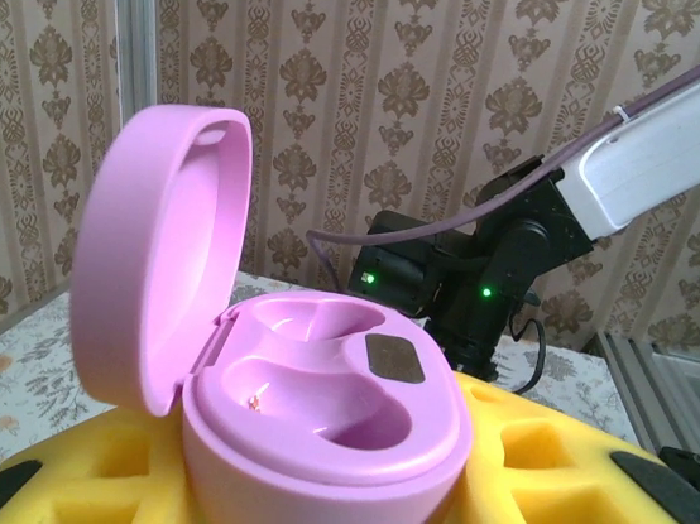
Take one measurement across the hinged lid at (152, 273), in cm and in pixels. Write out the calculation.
True span ~ 3.8 cm
Opposite edges: (123, 406), (190, 107)
Span in the image = sqrt((190 - 123)**2 + (406 - 107)**2) = 306 px
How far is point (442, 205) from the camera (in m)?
0.69
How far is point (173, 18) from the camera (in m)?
0.71
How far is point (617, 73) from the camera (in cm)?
57.9
